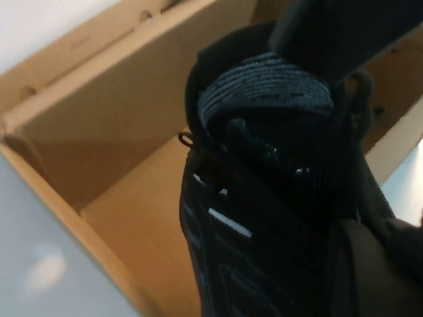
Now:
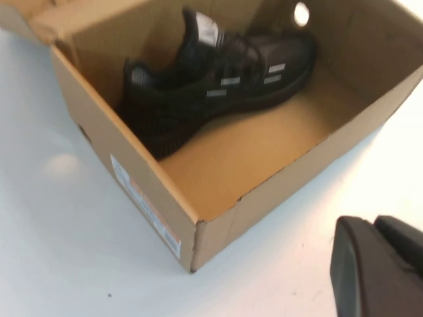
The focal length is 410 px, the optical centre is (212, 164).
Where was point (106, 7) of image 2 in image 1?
[56, 88]
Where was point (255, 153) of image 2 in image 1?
hidden
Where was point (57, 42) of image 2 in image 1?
[6, 139]
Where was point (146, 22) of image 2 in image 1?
[105, 91]
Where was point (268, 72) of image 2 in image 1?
hidden
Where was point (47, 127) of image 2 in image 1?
[31, 230]
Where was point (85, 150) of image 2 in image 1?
[76, 245]
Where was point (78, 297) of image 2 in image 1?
out of view
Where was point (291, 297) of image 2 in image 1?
out of view
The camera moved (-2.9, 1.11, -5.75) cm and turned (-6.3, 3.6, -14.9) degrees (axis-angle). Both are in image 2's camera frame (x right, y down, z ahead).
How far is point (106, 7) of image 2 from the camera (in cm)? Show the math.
In image 1: (56, 88)
Lens distortion: small
Corrected for the turn = (56, 88) rotated by (6.3, -3.6, 14.9) degrees = (53, -6)
Disparity in x = 53 - 106 = -53 px
Pixels from centre = 53 - 212 = -159 px
Depth = (focal length * move right - pixels from centre * move ahead) / disparity = (410 * (-2.9) - (-159) * (-5.75)) / (-53) = (-1189 - 914.25) / (-53) = -2103.25 / (-53) = 39.7 cm
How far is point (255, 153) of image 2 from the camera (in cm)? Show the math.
In image 1: hidden, so can't triangulate
Depth by eye ≈ 47.5 cm
